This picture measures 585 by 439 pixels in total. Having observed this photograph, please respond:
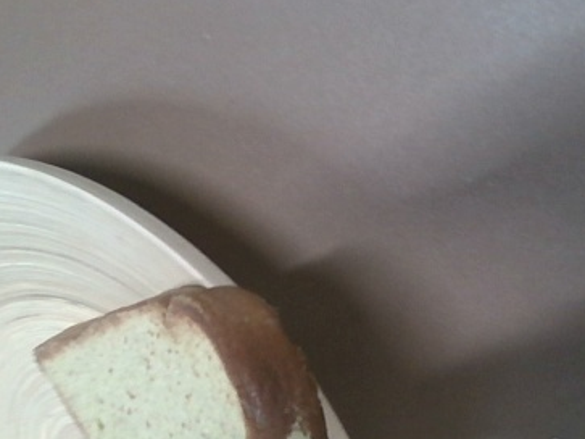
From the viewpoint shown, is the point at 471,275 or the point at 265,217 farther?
the point at 265,217

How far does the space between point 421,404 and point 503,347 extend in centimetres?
3.6

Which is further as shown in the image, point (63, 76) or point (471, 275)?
point (63, 76)

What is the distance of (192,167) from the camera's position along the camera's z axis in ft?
0.74

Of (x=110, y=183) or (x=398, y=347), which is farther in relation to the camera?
(x=110, y=183)

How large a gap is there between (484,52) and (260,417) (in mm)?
112

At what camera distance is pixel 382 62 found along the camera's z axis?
0.603 feet

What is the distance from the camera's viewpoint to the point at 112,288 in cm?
22.6

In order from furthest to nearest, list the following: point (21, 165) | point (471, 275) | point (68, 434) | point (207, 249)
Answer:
point (68, 434)
point (207, 249)
point (21, 165)
point (471, 275)

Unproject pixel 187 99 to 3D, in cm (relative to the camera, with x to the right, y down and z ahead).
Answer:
(-3.6, -4.1, 22.0)

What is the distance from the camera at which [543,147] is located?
0.549 ft

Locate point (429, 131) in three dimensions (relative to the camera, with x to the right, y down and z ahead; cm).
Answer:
(4.0, -2.5, 18.2)

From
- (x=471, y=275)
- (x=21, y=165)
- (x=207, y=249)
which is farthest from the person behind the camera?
(x=207, y=249)

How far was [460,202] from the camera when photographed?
18.2cm

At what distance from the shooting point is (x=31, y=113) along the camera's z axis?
25.7cm

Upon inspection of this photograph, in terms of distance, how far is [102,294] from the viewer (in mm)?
232

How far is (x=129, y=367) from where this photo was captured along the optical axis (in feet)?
0.58

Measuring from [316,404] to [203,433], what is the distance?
0.128 ft

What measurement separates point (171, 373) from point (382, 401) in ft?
0.26

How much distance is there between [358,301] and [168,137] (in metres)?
0.09

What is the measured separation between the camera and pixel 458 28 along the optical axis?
172 millimetres

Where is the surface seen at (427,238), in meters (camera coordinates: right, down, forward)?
(0.041, 0.006, 0.189)
